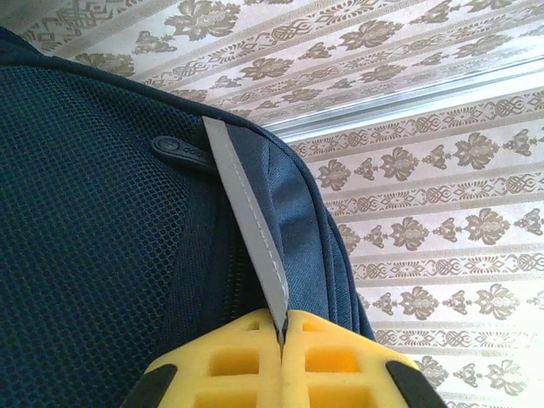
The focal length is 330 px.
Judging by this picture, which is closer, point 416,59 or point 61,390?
point 61,390

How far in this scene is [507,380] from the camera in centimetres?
61.3

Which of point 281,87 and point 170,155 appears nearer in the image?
point 170,155

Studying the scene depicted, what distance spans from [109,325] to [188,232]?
0.037 m

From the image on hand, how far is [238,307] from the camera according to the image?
3.92 inches

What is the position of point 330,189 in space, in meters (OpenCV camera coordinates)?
(0.121, -0.034, 0.727)

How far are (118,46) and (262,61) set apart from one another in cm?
16.8

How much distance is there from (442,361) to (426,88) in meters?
0.533

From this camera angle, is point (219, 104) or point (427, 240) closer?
point (219, 104)

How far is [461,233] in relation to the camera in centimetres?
63.0

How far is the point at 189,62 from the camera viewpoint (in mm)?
389

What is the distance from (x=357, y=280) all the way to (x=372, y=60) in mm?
444

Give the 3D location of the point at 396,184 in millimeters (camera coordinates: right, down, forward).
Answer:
(247, -42, 672)

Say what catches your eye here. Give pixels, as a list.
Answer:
- mesh panel (94, 239)

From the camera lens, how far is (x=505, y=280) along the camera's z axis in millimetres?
606

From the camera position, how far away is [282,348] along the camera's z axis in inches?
2.70

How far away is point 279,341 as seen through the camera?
0.235ft

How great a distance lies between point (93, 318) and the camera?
9.1cm
